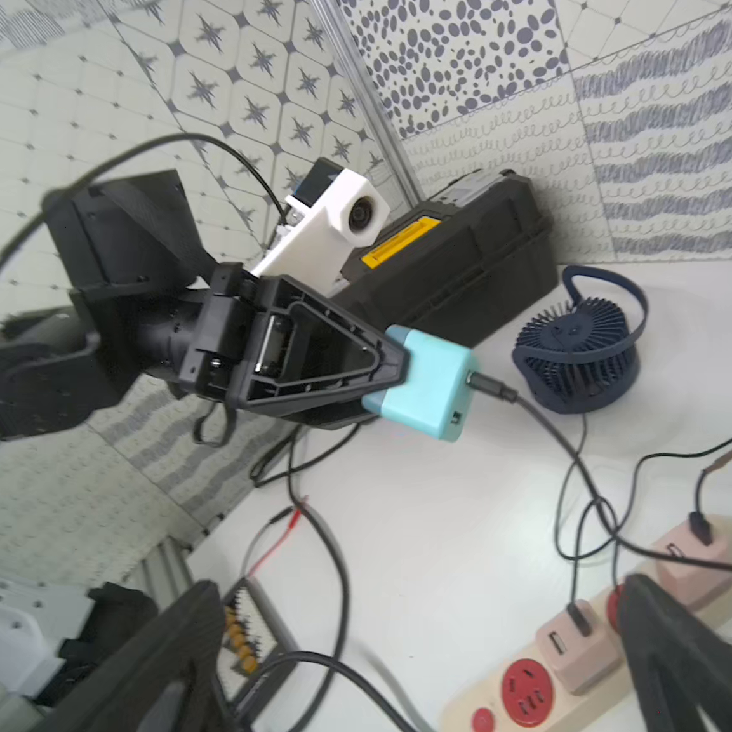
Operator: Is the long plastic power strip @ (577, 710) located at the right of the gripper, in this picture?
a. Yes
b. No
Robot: a
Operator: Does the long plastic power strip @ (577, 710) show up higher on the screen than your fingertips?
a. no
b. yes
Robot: a
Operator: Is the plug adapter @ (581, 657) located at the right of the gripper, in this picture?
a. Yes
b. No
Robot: a
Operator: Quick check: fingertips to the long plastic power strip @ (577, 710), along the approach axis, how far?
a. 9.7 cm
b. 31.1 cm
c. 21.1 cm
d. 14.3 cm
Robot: a
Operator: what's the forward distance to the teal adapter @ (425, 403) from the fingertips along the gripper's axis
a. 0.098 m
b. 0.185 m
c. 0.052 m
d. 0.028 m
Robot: a
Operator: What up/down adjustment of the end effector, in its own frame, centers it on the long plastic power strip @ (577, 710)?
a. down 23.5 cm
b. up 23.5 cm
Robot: a
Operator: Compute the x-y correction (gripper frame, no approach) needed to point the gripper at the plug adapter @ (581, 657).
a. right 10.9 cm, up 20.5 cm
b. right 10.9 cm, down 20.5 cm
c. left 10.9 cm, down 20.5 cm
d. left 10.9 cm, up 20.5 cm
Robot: b
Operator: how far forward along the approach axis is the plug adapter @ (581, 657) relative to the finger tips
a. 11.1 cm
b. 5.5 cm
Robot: a
